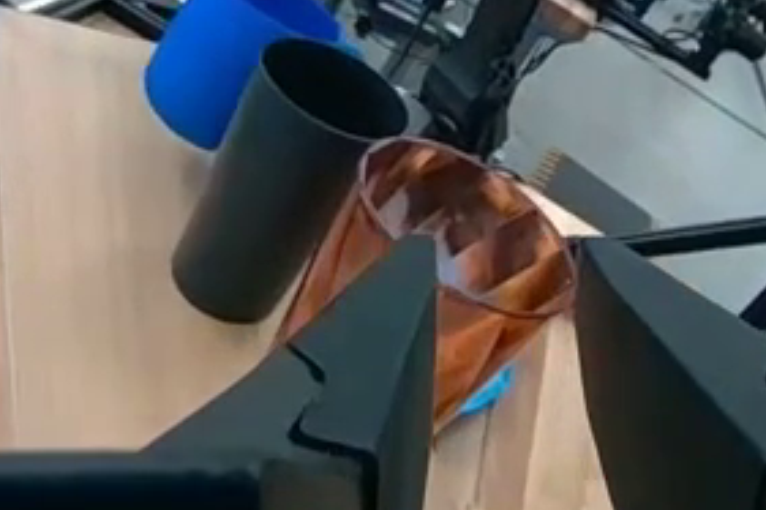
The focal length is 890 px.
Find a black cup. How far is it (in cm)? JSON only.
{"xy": [298, 165], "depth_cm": 38.3}
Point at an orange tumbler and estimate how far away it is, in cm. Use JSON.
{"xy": [429, 192], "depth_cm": 35.3}
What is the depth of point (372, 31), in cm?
304.0
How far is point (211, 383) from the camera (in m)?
0.403
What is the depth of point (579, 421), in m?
0.770
